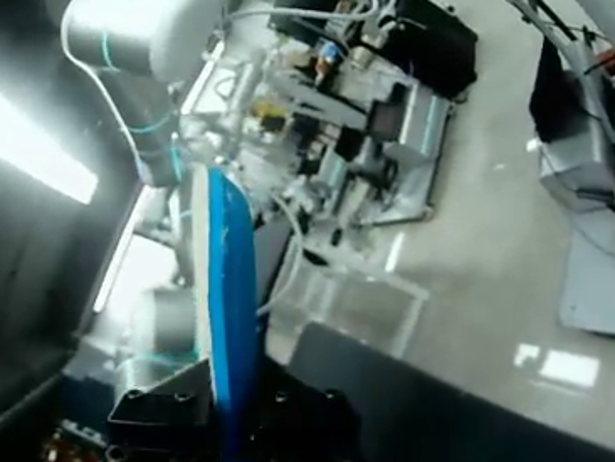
the spot at pixel (372, 269) vs the spot at pixel (49, 276) closest: The spot at pixel (372, 269).
depth reading for the spot at pixel (236, 88): 1.73 m.
camera depth of the spot at pixel (306, 190): 3.60 m.
the spot at pixel (466, 138) → the spot at pixel (64, 89) length: 3.35 m.
farther one between the spot at pixel (375, 425) and the spot at pixel (64, 89): The spot at pixel (64, 89).
sensor-to-spot at pixel (466, 138) distance: 1.71 m.
distance from the spot at pixel (306, 190) to the spot at pixel (375, 425): 3.28 m.
